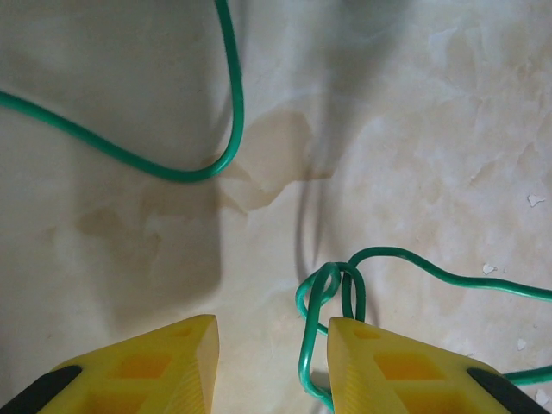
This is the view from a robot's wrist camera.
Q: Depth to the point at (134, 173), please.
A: 9 centimetres
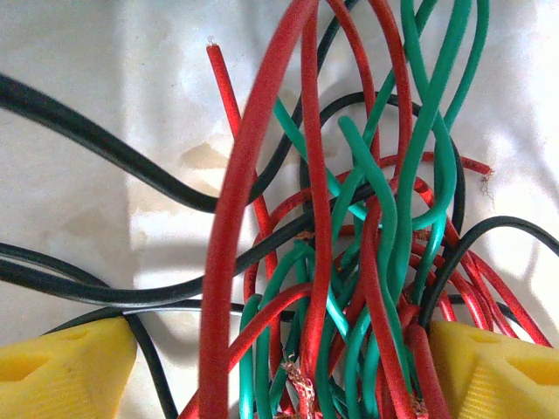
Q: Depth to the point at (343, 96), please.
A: 11 centimetres
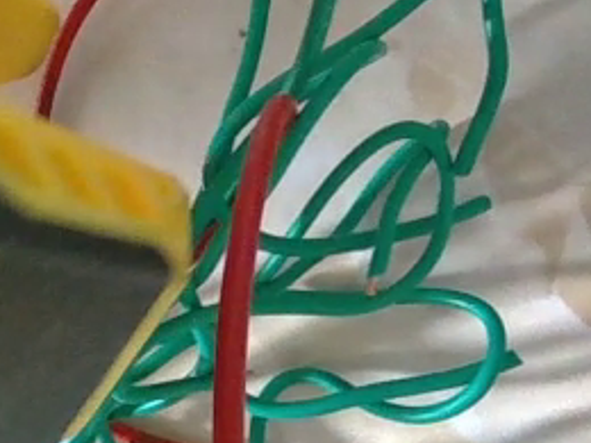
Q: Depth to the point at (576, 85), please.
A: 16 centimetres
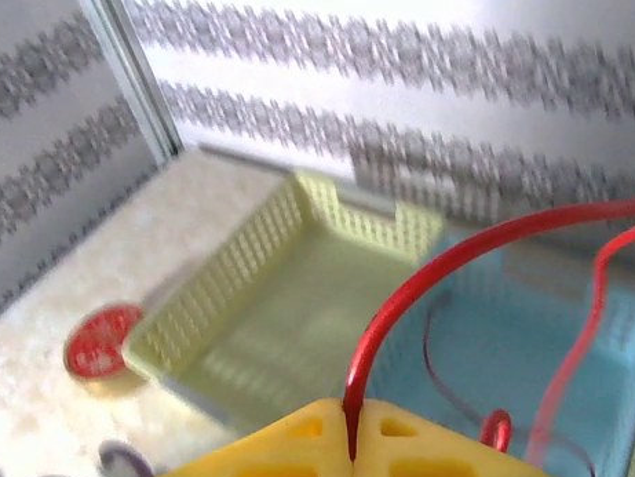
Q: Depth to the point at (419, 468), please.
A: 7 centimetres
